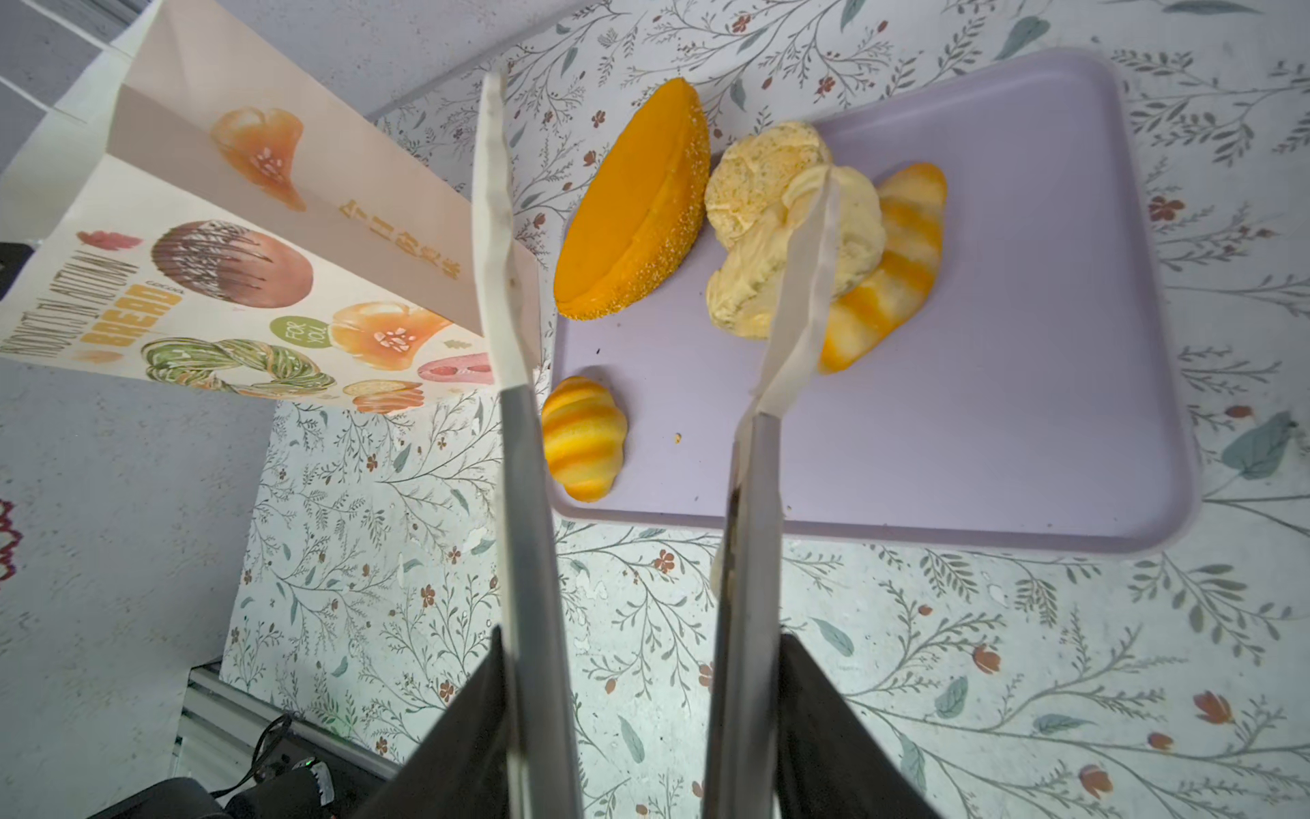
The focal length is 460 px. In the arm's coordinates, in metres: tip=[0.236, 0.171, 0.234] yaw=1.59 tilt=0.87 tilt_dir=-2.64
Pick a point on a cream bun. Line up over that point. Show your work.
Cream bun: pixel (770, 218)
Spot straight below the gripper: (645, 660)
Offset right in the image ≈ 0.006 m
Offset up in the image ≈ 0.179 m
Image right, in the arm's axes = (cos(yaw), sin(yaw)) = (cos(1.59), sin(1.59)) = (-0.019, 1.000)
Image up, in the arm's axes = (-sin(yaw), cos(yaw)) = (-1.000, -0.019)
Move = offset right × image right + offset up × image up = 0.006 × (-0.019, 1.000) + 0.179 × (-1.000, -0.019) = (-0.179, 0.003) m
Target = tip + move = (0.236, 0.171) + (-0.179, 0.003) = (0.057, 0.174) m
Length of the move = √((-0.179)² + 0.003²) = 0.179 m
Lined up to begin with (within 0.02 m)? 0.179 ≥ 0.02, so no
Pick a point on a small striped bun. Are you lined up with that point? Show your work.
Small striped bun: pixel (585, 446)
Spot straight below the gripper: (645, 660)
Offset right in the image ≈ -0.144 m
Offset up in the image ≈ 0.083 m
Image right, in the arm's axes = (cos(yaw), sin(yaw)) = (cos(1.59), sin(1.59)) = (-0.019, 1.000)
Image up, in the arm's axes = (-sin(yaw), cos(yaw)) = (-1.000, -0.019)
Move = offset right × image right + offset up × image up = -0.144 × (-0.019, 1.000) + 0.083 × (-1.000, -0.019) = (-0.080, -0.146) m
Target = tip + move = (0.236, 0.171) + (-0.080, -0.146) = (0.156, 0.025) m
Length of the move = √((-0.080)² + (-0.146)²) = 0.166 m
Lined up (within 0.02 m)? 0.166 ≥ 0.02, so no
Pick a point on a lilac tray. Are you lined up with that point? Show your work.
Lilac tray: pixel (1027, 426)
Spot straight below the gripper: (645, 660)
Offset right in the image ≈ 0.114 m
Offset up in the image ≈ 0.075 m
Image right, in the arm's axes = (cos(yaw), sin(yaw)) = (cos(1.59), sin(1.59)) = (-0.019, 1.000)
Image up, in the arm's axes = (-sin(yaw), cos(yaw)) = (-1.000, -0.019)
Move = offset right × image right + offset up × image up = 0.114 × (-0.019, 1.000) + 0.075 × (-1.000, -0.019) = (-0.077, 0.113) m
Target = tip + move = (0.236, 0.171) + (-0.077, 0.113) = (0.159, 0.284) m
Length of the move = √((-0.077)² + 0.113²) = 0.137 m
Lined up (within 0.02 m)? 0.137 ≥ 0.02, so no
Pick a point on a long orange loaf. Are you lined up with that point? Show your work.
Long orange loaf: pixel (638, 206)
Spot straight below the gripper: (645, 660)
Offset right in the image ≈ -0.085 m
Offset up in the image ≈ 0.230 m
Image right, in the arm's axes = (cos(yaw), sin(yaw)) = (cos(1.59), sin(1.59)) = (-0.019, 1.000)
Image up, in the arm's axes = (-sin(yaw), cos(yaw)) = (-1.000, -0.019)
Move = offset right × image right + offset up × image up = -0.085 × (-0.019, 1.000) + 0.230 × (-1.000, -0.019) = (-0.228, -0.089) m
Target = tip + move = (0.236, 0.171) + (-0.228, -0.089) = (0.008, 0.082) m
Length of the move = √((-0.228)² + (-0.089)²) = 0.245 m
Lined up (within 0.02 m)? 0.245 ≥ 0.02, so no
